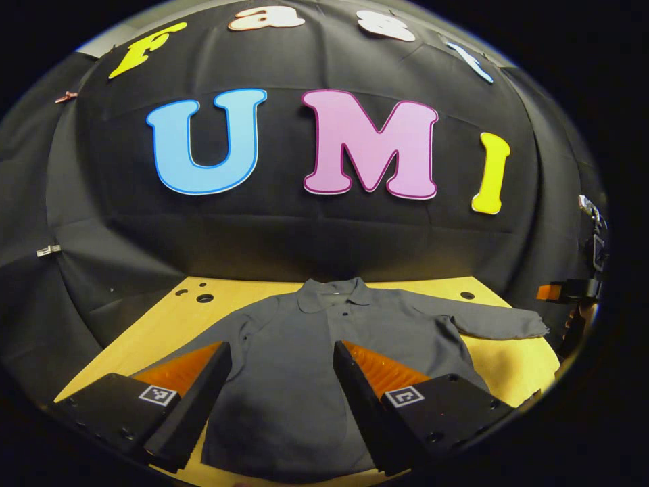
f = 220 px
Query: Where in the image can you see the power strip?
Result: I don't see the power strip anywhere in the frame.
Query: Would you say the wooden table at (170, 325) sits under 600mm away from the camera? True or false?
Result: true
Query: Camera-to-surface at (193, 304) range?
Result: That's 479mm.
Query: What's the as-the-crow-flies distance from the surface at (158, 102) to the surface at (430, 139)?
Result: They're about 743mm apart.
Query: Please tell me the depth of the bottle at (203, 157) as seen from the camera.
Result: I don't see a bottle.
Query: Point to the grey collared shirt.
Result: (284, 378)
